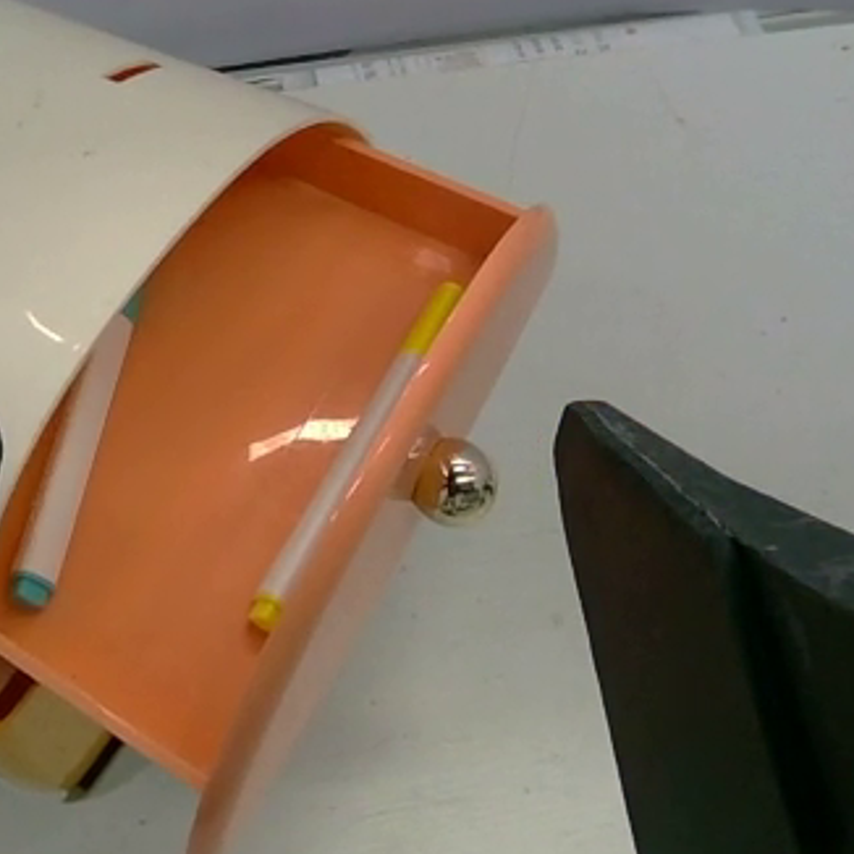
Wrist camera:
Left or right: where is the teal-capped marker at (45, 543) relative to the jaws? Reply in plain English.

Left, judging by the image.

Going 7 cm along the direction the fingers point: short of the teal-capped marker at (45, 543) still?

no

